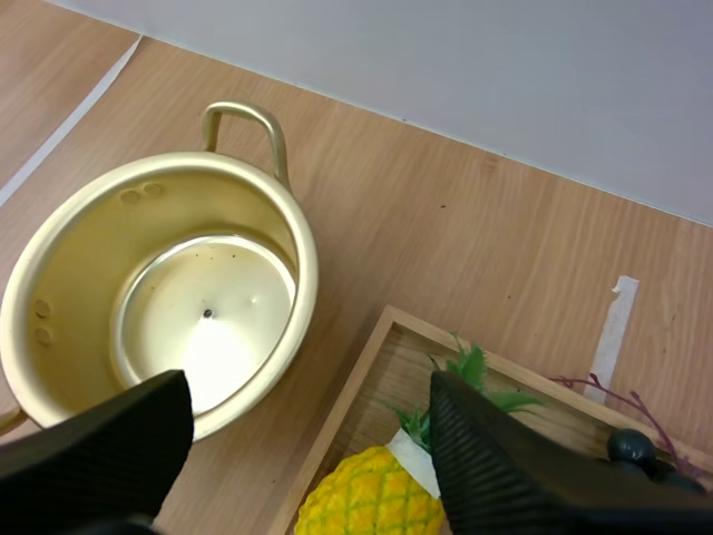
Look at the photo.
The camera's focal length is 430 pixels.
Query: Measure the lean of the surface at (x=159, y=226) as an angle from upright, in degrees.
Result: 7
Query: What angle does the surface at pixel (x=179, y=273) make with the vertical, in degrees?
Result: 86
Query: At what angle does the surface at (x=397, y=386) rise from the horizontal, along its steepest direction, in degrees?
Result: 2
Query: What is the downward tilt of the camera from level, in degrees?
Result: 66
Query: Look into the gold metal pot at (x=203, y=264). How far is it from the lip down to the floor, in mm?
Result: 72
